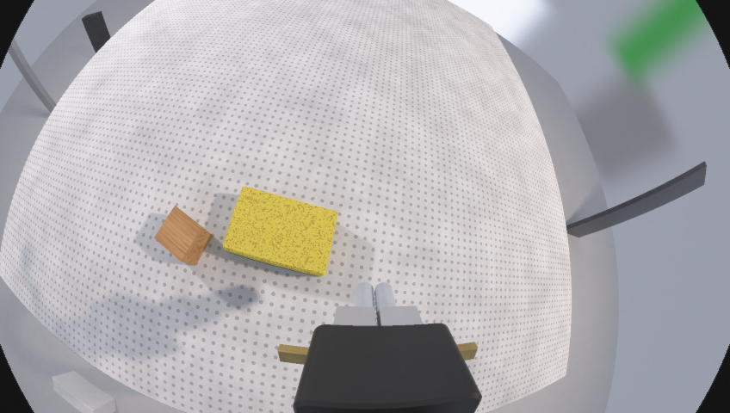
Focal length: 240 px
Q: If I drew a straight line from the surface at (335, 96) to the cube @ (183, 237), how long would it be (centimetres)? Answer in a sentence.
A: As the crow flies, the surface at (335, 96) to the cube @ (183, 237) is 28.0 centimetres.
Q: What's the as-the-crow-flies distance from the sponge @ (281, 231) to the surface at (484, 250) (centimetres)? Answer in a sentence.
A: The 3D distance between the sponge @ (281, 231) and the surface at (484, 250) comes to 28.5 centimetres.
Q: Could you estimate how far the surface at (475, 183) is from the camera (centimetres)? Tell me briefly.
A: The camera depth at the surface at (475, 183) is 37.0 centimetres.
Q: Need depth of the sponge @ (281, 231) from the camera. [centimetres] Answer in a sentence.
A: In this image, the depth of the sponge @ (281, 231) is roughly 22.5 centimetres.
